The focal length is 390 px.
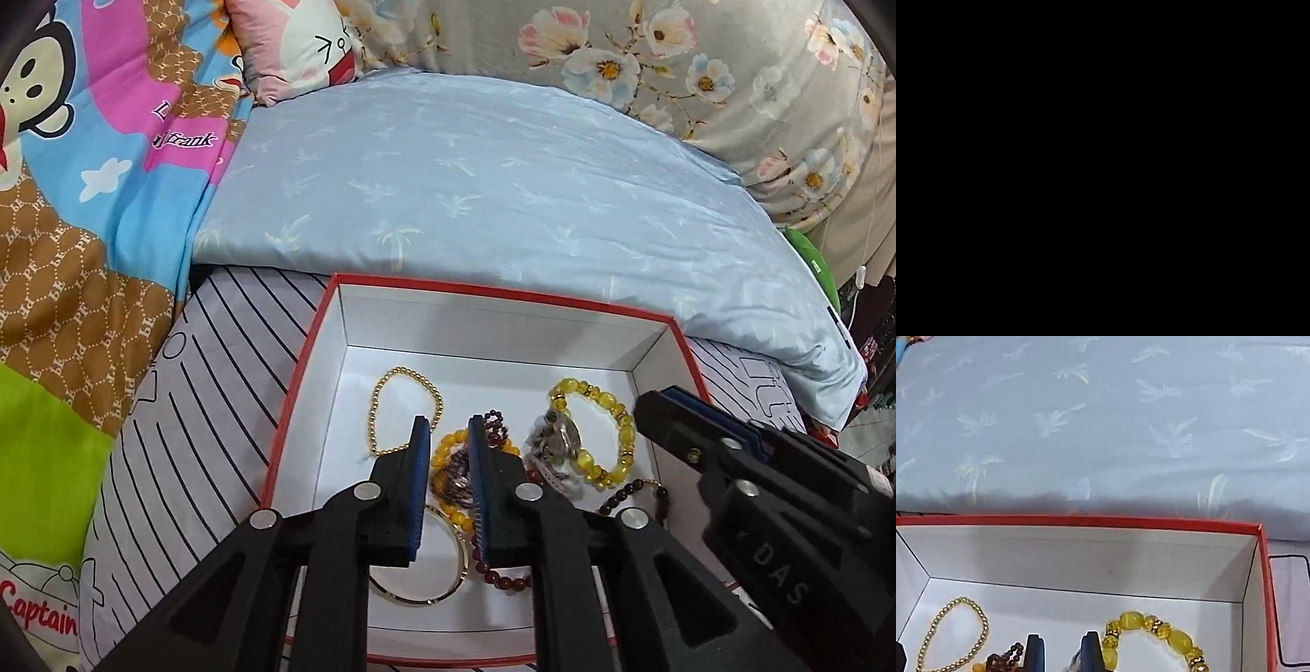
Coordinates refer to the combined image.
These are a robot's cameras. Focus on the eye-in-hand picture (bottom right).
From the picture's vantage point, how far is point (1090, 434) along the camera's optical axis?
30.8cm

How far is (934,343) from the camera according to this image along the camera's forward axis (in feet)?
2.054

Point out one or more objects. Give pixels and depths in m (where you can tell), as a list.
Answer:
- red box (1072, 521): 0.203 m
- yellow bead bracelet (1175, 635)

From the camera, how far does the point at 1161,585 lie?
22.0 centimetres

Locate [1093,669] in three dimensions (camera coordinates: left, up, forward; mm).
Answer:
(2, -44, 97)

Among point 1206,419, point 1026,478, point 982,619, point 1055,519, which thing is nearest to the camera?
point 1055,519

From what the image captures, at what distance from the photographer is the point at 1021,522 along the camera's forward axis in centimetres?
20.9

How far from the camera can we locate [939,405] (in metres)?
0.404

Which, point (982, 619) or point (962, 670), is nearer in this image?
point (962, 670)

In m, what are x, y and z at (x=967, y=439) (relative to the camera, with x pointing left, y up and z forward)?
(0.121, 0.061, 0.335)

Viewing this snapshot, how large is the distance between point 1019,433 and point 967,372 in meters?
0.206

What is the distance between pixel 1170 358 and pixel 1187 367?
28 mm

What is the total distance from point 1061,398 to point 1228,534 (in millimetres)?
234

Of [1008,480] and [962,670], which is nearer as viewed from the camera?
[962,670]

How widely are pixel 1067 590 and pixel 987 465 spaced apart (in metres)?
0.125

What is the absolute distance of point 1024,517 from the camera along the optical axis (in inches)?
8.21

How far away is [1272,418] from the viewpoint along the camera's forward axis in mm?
291

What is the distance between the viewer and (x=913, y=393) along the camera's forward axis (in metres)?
0.460
